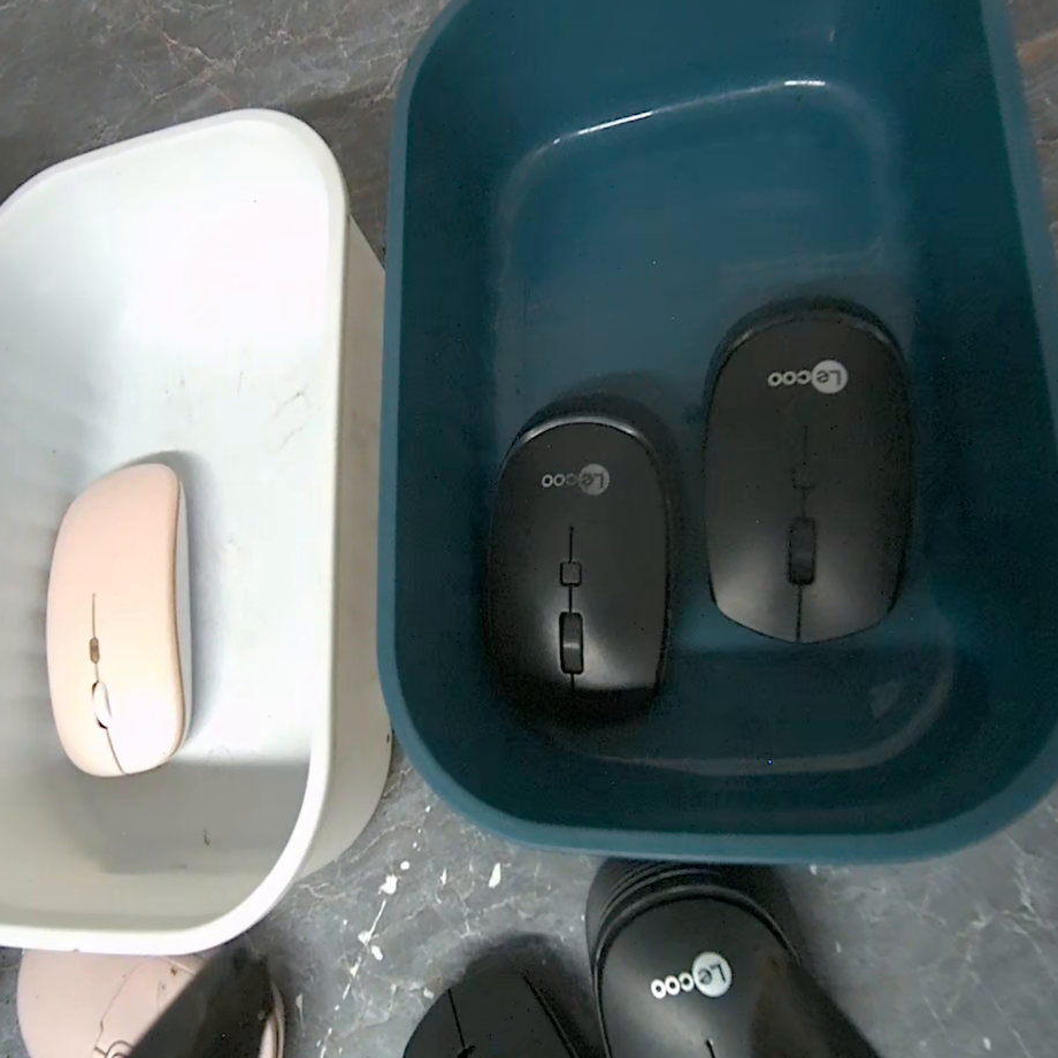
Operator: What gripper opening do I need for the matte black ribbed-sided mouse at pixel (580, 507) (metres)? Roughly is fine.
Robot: About 0.05 m.
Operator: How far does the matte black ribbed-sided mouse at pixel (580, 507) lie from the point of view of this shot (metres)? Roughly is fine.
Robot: About 0.23 m.
